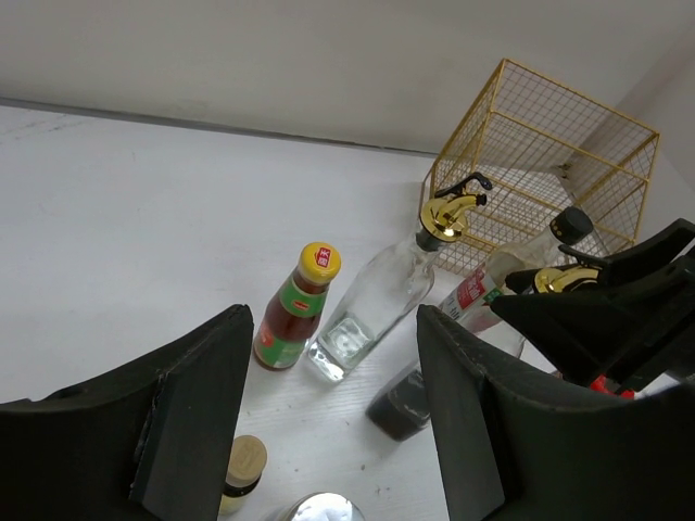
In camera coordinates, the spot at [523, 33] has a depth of 0.651 metres.
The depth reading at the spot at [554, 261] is 0.411 metres.
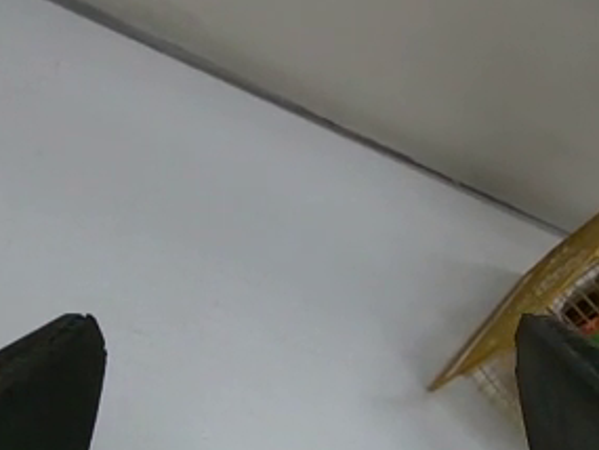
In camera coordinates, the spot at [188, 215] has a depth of 0.618 metres.
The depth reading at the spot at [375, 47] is 0.734 metres.
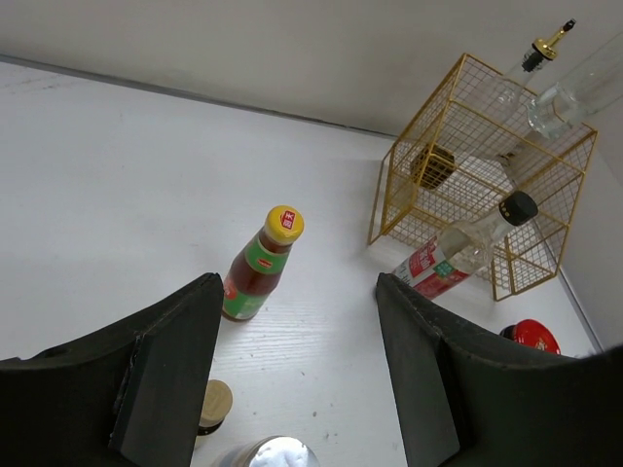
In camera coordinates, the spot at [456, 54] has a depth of 0.673 metres.
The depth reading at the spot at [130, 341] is 0.080 metres.
